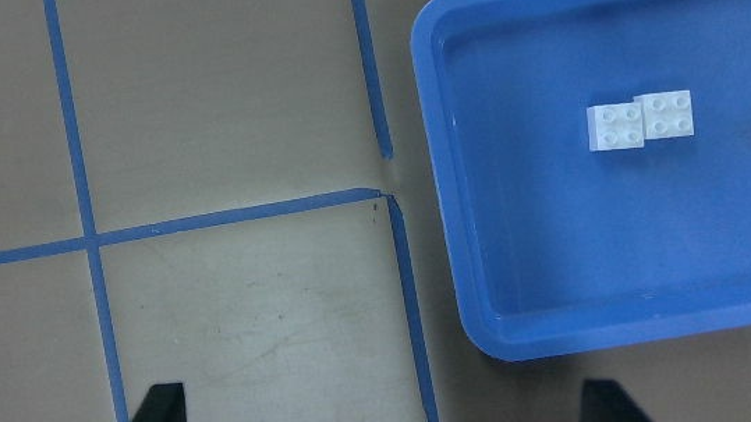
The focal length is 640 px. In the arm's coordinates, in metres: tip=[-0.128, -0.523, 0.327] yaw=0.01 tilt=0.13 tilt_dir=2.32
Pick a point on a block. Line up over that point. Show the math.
Block: pixel (616, 123)
Spot straight below the gripper: (392, 227)
Error right in the picture ≈ 0.160 m
Error up in the picture ≈ 0.076 m
Picture right, in the arm's axes = (cos(yaw), sin(yaw)) = (cos(0.01), sin(0.01)) = (1.000, 0.010)
Picture up, in the arm's axes = (-sin(yaw), cos(yaw)) = (-0.010, 1.000)
Move = error right × picture right + error up × picture up = 0.160 × (1.000, 0.010) + 0.076 × (-0.010, 1.000) = (0.159, 0.078) m
Goal = tip + move = (-0.128, -0.523) + (0.159, 0.078) = (0.031, -0.445) m
Length of the move = √(0.159² + 0.078²) = 0.177 m
Lined up to begin with (within 0.02 m)? 0.177 ≥ 0.02, so no
